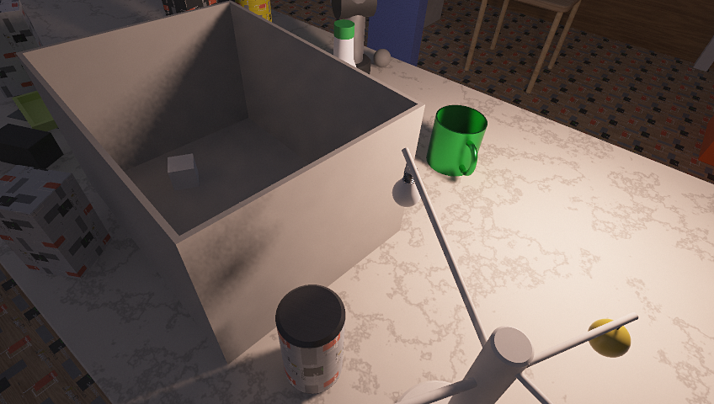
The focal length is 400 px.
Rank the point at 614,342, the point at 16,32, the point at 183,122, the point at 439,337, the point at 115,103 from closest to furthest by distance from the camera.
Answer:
the point at 614,342, the point at 439,337, the point at 115,103, the point at 183,122, the point at 16,32

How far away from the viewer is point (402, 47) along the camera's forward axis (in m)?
1.83

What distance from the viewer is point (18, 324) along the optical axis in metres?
1.14

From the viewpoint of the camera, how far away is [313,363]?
14.93 inches

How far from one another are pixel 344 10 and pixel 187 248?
2.175 feet

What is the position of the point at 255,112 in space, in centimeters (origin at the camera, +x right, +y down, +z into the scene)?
(-19.2, -17.0, 75.9)

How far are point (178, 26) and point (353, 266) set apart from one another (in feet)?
1.46

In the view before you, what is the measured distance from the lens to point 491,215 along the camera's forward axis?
64.5 centimetres

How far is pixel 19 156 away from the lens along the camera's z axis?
0.65m

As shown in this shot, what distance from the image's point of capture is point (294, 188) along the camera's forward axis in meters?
0.37

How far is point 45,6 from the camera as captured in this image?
112.7 centimetres

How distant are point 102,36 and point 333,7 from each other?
46.5 cm

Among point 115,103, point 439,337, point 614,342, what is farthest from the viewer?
point 115,103

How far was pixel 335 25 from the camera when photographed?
57.3cm

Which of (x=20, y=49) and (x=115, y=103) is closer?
(x=115, y=103)

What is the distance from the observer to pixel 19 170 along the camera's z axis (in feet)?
1.57

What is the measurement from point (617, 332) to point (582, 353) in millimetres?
177

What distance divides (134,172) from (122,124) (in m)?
0.09

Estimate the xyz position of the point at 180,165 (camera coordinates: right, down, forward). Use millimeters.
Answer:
(-276, -57, 627)

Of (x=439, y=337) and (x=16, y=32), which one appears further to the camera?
(x=16, y=32)

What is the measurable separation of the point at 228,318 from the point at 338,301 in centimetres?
11.6

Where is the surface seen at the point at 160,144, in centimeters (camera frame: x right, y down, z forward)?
(-33.7, -9.9, 68.7)
